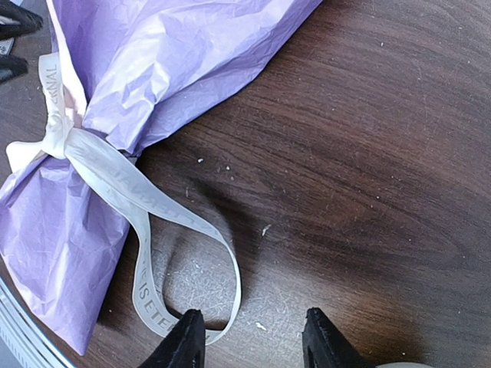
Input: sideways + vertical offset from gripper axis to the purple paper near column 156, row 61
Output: Shift 5.2 centimeters left and 9.7 centimeters up.
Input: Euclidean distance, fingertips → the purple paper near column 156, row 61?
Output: About 13.5 centimeters straight-line.
